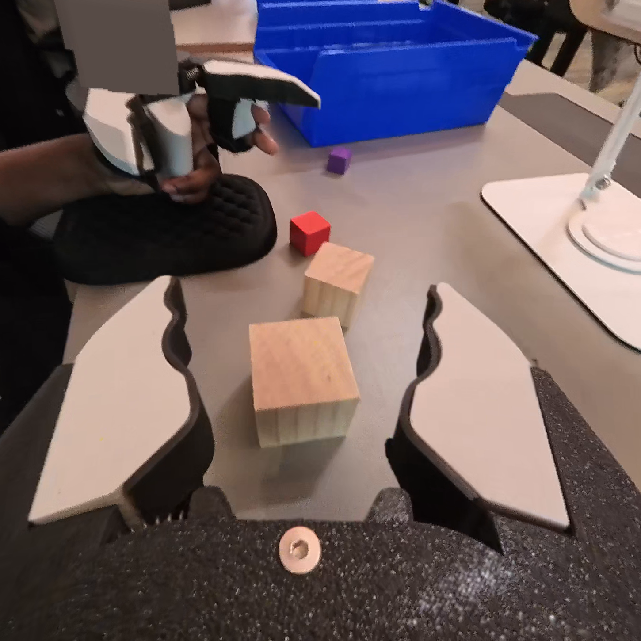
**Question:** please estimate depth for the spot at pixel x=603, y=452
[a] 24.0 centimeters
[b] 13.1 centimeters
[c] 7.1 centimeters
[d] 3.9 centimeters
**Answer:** [c] 7.1 centimeters

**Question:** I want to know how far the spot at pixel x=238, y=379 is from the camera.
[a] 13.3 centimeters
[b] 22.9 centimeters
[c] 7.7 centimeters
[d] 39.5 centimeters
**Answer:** [b] 22.9 centimeters

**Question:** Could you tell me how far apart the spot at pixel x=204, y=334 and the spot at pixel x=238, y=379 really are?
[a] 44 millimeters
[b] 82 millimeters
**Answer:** [a] 44 millimeters

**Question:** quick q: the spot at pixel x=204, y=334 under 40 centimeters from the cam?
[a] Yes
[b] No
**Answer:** [a] Yes

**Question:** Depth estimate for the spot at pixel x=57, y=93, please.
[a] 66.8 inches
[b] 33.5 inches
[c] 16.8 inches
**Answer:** [b] 33.5 inches

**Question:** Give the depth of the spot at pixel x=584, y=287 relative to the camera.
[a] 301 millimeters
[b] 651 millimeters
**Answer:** [a] 301 millimeters

